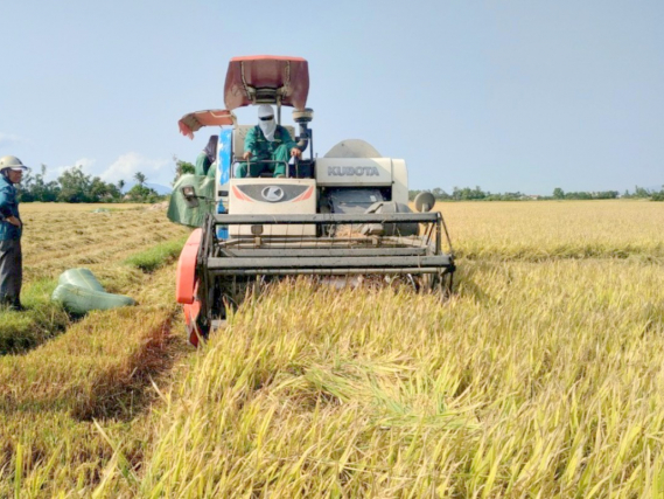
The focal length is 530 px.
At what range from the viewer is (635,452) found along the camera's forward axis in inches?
75.5

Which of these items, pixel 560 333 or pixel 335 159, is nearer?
pixel 560 333

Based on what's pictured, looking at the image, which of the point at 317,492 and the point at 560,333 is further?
the point at 560,333

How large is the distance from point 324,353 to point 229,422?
3.24 ft

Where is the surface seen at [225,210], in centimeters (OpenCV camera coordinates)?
(-120, -43, 599)

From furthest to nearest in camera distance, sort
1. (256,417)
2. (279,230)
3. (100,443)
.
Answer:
(279,230) → (100,443) → (256,417)

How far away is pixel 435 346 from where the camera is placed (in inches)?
113

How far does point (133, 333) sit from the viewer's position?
4568 mm

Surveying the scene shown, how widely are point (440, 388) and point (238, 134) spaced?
17.5 feet

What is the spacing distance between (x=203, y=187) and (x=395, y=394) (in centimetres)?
515

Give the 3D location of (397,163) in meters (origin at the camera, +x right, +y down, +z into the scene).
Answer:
(0.76, -1.00, 6.16)

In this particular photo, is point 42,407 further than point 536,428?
Yes

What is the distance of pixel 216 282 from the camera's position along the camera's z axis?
13.8 feet

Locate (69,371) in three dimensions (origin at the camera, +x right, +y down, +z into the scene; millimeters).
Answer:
(-1788, 826, 3619)

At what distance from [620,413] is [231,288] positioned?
3.06 m

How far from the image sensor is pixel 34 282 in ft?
24.1

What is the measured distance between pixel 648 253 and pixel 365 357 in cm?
1111

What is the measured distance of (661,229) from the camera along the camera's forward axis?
15.1 m

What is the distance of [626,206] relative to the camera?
38932mm

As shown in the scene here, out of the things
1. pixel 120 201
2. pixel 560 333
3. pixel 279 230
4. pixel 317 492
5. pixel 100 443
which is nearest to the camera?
pixel 317 492

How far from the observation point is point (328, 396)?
2.74 metres

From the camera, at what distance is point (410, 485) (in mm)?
1687

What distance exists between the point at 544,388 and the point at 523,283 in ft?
10.5
